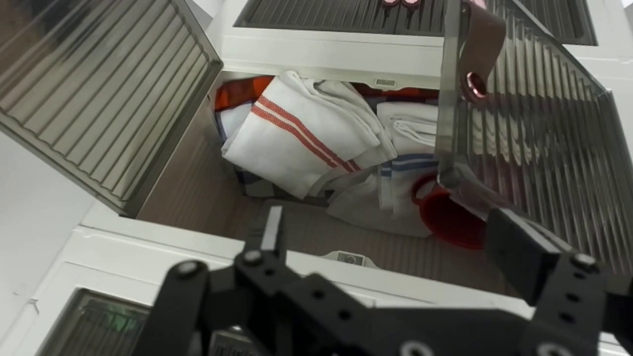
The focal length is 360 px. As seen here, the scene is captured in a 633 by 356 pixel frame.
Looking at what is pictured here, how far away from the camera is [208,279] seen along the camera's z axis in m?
0.106

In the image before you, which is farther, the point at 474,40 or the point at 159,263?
the point at 159,263

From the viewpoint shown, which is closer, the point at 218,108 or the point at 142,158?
the point at 142,158

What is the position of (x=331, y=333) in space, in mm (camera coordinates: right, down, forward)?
(3, 35, 81)

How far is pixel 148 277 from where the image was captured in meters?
0.270

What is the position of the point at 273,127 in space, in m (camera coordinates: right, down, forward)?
(-0.052, -0.061, 0.442)

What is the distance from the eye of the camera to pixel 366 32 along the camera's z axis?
1.337 feet

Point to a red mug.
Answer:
[445,218]

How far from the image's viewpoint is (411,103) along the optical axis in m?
0.396

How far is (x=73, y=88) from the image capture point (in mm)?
264

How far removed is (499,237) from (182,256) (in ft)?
0.720

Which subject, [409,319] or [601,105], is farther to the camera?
[601,105]

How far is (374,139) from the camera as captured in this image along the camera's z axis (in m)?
0.421

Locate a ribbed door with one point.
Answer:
(543, 144)

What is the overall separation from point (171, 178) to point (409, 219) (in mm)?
307

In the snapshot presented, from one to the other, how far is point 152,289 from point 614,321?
0.263 meters

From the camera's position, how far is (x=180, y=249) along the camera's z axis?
0.278 m

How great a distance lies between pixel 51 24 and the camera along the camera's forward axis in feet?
0.809

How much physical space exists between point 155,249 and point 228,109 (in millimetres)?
238
